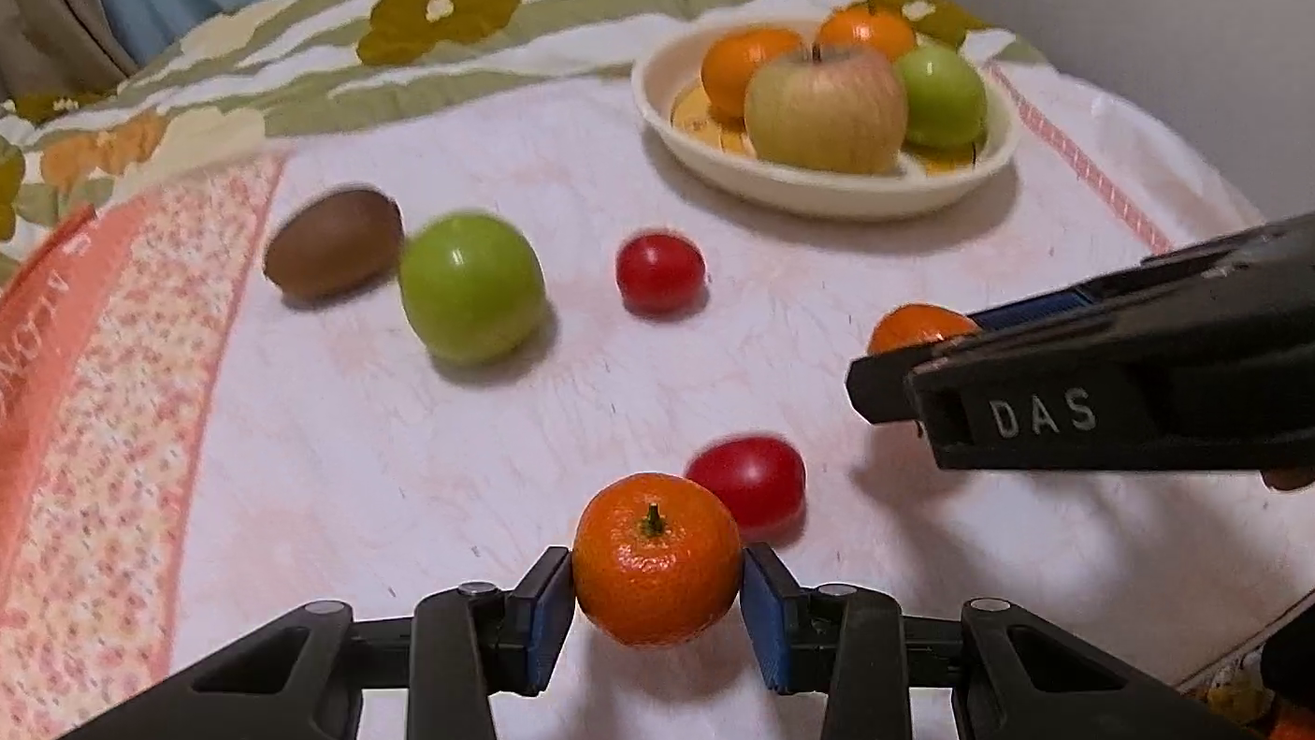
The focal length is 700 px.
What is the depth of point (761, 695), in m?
0.176
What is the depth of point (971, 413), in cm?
10.9
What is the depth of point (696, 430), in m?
0.233
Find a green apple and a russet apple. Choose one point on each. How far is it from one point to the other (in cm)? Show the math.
Green apple: at (471, 276), depth ≈ 22.6 cm
Russet apple: at (830, 111), depth ≈ 25.3 cm
Offset in the image plane ≈ 14.9 cm
Depth offset = 25.3 − 22.6 = 2.7 cm
Straight-line distance = √(offset in the image plane² + depth offset²) = √(14.9² + 2.7²) = 15.1 cm
